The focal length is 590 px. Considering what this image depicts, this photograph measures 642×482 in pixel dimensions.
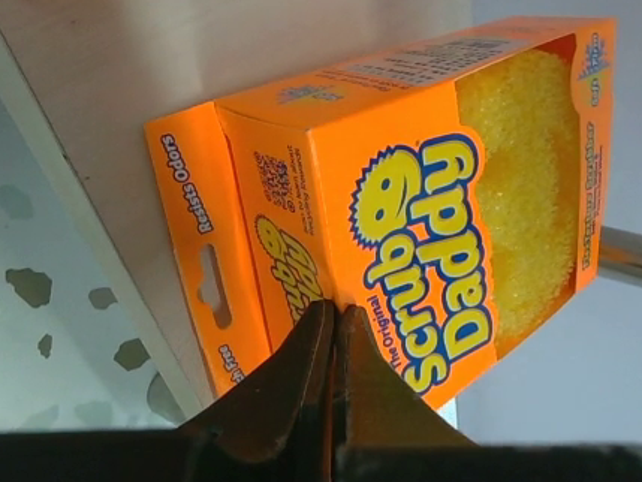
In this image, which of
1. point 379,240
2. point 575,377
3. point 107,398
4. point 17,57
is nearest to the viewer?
point 17,57

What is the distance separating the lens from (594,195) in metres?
0.203

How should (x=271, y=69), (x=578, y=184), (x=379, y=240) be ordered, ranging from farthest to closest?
(x=578, y=184)
(x=271, y=69)
(x=379, y=240)

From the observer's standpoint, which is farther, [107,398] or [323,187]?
[107,398]

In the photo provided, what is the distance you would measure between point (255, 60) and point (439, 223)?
70 mm

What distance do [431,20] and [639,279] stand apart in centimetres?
14.7

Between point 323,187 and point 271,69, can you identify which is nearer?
point 323,187

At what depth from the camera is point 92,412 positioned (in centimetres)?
23.3

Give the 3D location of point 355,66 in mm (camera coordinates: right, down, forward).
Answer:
(10, -50, 167)

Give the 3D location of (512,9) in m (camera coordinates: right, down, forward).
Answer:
(0.117, -0.141, 0.342)

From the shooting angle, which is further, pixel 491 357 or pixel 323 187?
pixel 491 357

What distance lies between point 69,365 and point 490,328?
0.150 meters

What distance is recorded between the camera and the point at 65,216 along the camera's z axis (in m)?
0.202

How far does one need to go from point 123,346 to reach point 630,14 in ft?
1.005

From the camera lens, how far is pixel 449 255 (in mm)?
162

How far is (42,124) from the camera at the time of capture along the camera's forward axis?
13.0 cm

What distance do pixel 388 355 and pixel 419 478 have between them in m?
0.127

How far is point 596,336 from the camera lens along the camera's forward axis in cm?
46.0

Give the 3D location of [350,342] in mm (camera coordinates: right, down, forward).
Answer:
(6, 20, 116)

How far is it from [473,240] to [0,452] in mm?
146

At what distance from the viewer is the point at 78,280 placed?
213 mm

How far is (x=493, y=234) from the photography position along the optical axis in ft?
0.562

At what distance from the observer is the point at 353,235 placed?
0.450 ft
